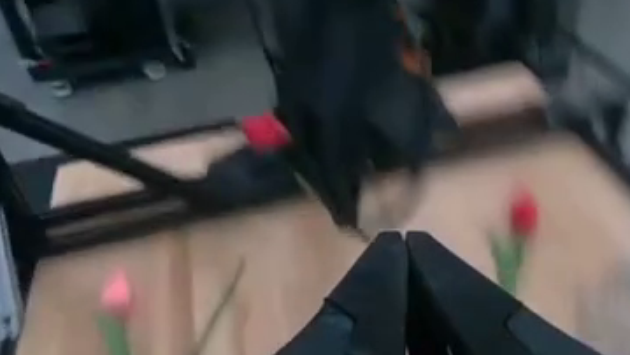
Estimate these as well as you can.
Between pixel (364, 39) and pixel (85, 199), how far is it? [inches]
23.1 inches.

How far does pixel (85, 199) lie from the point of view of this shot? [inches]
29.9 inches.

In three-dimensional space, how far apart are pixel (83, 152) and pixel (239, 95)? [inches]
79.8 inches.

